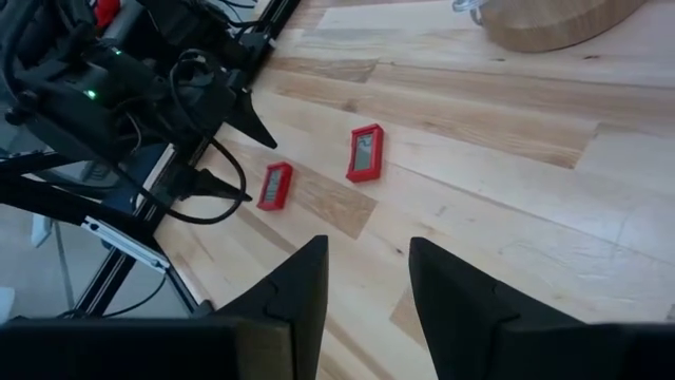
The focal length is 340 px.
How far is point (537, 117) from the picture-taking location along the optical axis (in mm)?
296

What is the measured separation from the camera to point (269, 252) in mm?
424

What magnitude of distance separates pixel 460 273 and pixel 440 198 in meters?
0.25

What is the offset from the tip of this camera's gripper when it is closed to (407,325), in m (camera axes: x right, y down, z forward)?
(0.049, 0.095, 0.179)

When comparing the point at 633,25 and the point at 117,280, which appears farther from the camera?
the point at 117,280

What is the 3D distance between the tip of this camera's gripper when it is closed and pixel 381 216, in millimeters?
242

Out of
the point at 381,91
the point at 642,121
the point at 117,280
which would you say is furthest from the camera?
the point at 117,280

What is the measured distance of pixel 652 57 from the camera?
262 millimetres

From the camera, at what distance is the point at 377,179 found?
0.37 meters

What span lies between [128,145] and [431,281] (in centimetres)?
34.3

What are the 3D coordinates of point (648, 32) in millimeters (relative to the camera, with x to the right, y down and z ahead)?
(249, -128, 272)

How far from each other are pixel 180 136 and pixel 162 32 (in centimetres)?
27.8

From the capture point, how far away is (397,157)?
369 millimetres

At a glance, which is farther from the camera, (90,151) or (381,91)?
(381,91)

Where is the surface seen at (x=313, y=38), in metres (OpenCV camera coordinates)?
(-0.040, -0.259, 0.575)

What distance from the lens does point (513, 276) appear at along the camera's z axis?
257 mm

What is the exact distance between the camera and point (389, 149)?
0.38 metres

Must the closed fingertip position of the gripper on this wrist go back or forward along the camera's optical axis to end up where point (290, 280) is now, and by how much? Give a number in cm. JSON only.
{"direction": "back", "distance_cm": 3.5}

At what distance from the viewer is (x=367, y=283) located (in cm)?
32.7

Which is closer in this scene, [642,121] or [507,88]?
[642,121]

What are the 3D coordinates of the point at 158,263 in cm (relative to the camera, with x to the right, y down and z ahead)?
(-29.0, 11.6, 54.9)

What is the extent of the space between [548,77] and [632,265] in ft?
0.57

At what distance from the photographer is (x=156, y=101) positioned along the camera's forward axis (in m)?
0.34

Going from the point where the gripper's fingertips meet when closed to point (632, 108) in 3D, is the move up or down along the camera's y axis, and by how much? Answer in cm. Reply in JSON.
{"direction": "up", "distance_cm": 8.2}

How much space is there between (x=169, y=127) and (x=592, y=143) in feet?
1.28

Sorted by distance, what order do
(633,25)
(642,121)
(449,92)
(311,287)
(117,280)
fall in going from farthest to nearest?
(117,280) > (449,92) > (633,25) > (642,121) > (311,287)

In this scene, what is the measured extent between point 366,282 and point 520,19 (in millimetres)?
280
